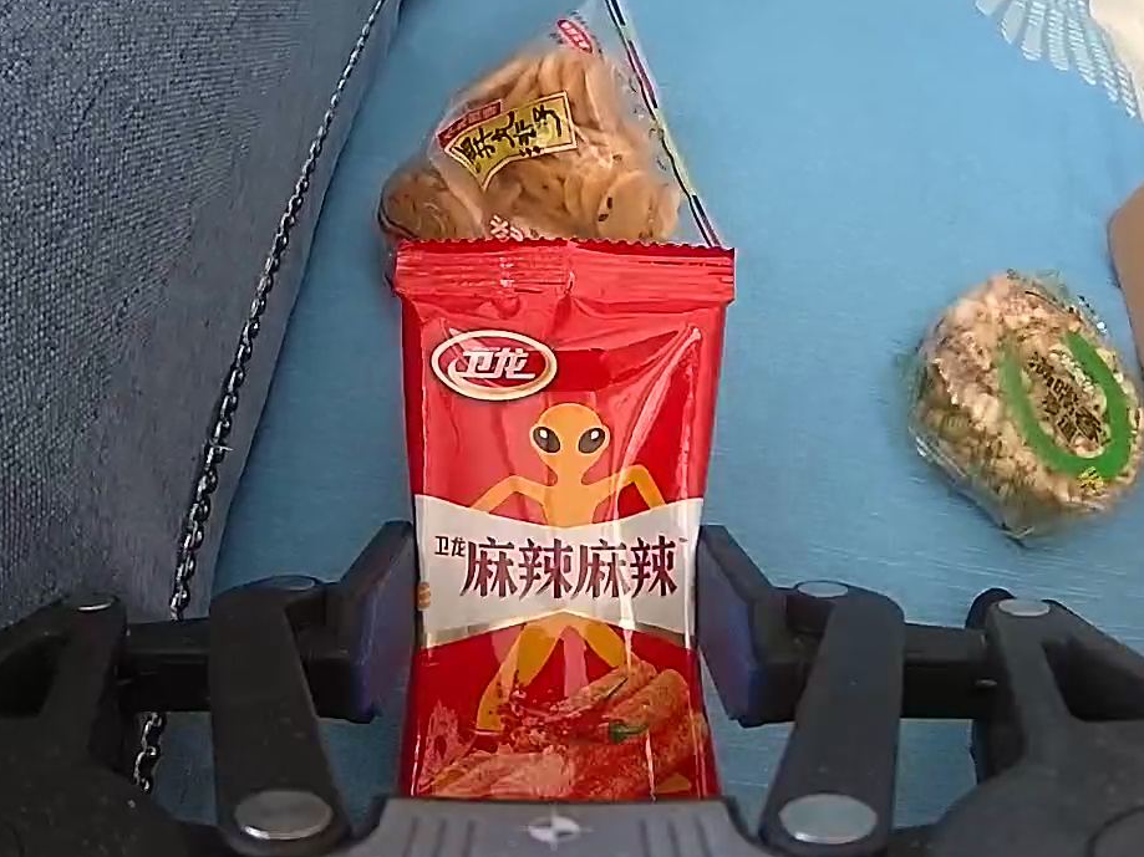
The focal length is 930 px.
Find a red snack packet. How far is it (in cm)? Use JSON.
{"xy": [558, 370], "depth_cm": 16.1}
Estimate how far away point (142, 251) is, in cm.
12.1
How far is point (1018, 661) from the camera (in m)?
0.08
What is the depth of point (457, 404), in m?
0.16
